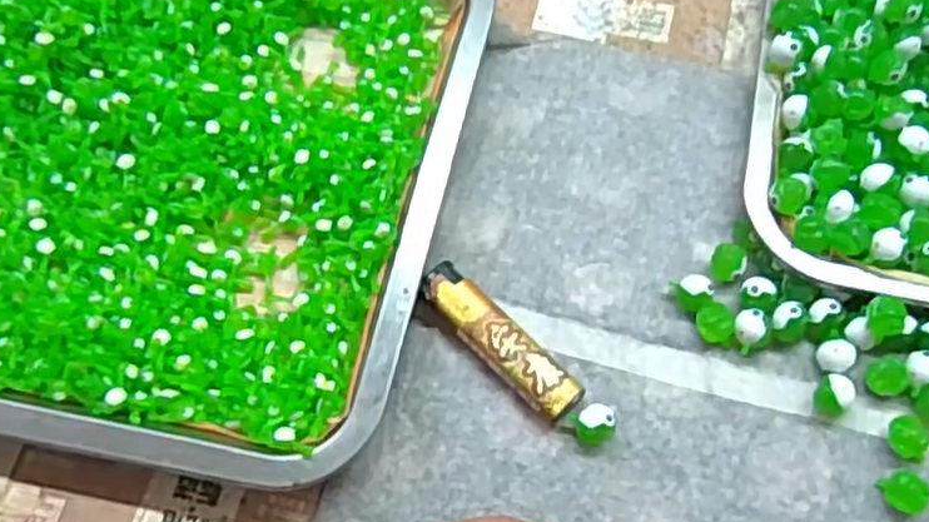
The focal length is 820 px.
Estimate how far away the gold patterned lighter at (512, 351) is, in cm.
33.6
